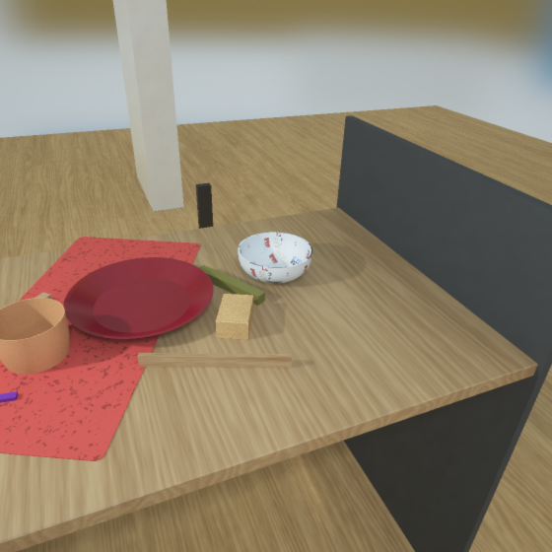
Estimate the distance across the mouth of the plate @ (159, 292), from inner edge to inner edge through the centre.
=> 26.8 centimeters
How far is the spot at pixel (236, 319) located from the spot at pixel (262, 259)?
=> 26.3 centimeters
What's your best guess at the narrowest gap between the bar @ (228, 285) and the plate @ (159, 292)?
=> 1.3 centimeters
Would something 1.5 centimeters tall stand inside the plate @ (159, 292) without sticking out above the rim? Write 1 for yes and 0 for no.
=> 1
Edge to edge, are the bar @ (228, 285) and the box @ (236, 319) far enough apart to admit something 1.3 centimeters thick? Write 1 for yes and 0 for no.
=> 1
